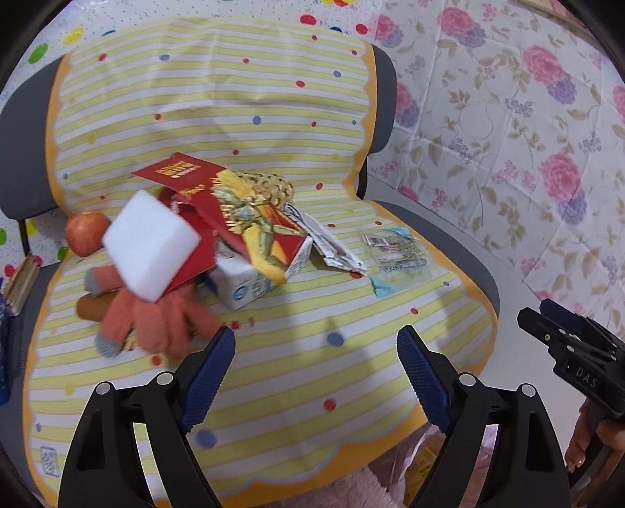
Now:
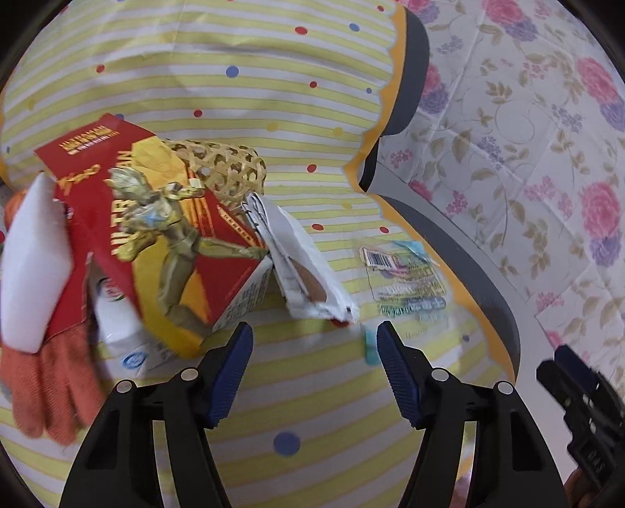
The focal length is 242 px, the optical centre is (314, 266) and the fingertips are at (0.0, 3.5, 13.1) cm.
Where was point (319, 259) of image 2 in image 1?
[338, 241]
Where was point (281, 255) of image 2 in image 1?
[316, 235]
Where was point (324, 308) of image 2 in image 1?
[346, 259]
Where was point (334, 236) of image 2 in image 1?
[344, 230]
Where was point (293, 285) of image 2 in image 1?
[326, 248]
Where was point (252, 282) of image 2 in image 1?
[303, 249]
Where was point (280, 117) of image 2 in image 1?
[293, 151]
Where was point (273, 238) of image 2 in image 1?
[309, 227]
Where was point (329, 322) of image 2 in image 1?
[350, 274]
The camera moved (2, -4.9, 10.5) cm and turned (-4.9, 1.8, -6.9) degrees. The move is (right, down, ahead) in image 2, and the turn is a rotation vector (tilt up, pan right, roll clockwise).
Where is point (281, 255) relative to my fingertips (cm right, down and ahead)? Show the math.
Match in image 1: (316, 235)
Lens distortion: small
With the camera's turn undone = (316, 235) rotated by (4.9, -1.8, 6.9) degrees = (313, 214)
Parallax in y = 214 - 255 = -41 px
Pixels from centre = 214 - 266 = -52 px
Depth = (focal length * move down - pixels from centre * move ahead) / parallax = (242 * (-4.9) - (-52) * 10.5) / (-41) = (-1185.8 - (-546)) / (-41) = -639.8 / (-41) = 15.6 cm
Right of the camera = (x - centre x) * depth / focal length = (281 - 314) * 15.6 / 242 = -2.1 cm
Down from the camera = (y - centre y) * depth / focal length = (255 - 266) * 15.6 / 242 = -0.7 cm
Offset = (right, down, depth) - fingertips = (-2.1, -0.7, 15.6) - (0.0, 3.5, 13.1) = (-2.1, -4.2, 2.5) cm
Between the fingers? no
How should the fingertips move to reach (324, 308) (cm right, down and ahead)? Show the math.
Match in image 1: (346, 259)
Lens distortion: small
With the camera's turn undone = (346, 259) rotated by (4.9, -1.8, 6.9) degrees = (340, 242)
Parallax in y = 242 - 308 = -66 px
Pixels from centre = 242 - 266 = -24 px
Depth = (focal length * move down - pixels from centre * move ahead) / parallax = (242 * (-4.9) - (-24) * 10.5) / (-66) = (-1185.8 - (-252)) / (-66) = -933.8 / (-66) = 14.1 cm
Right of the camera = (x - centre x) * depth / focal length = (324 - 314) * 14.1 / 242 = 0.6 cm
Down from the camera = (y - centre y) * depth / focal length = (308 - 266) * 14.1 / 242 = 2.4 cm
Offset = (right, down, depth) - fingertips = (0.6, 2.4, 14.1) - (0.0, 3.5, 13.1) = (0.6, -1.1, 1.0) cm
Between the fingers? maybe
